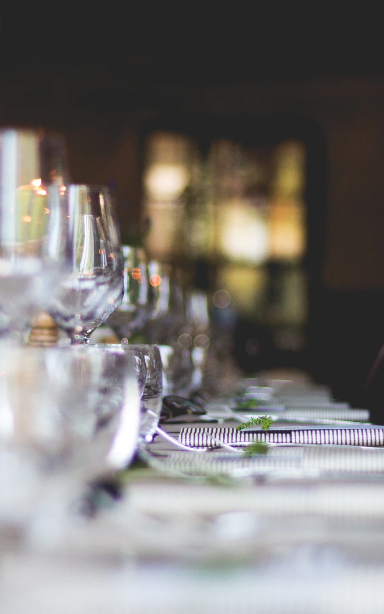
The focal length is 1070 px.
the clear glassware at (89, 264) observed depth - 38 inches
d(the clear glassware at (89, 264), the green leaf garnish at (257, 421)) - 8 inches
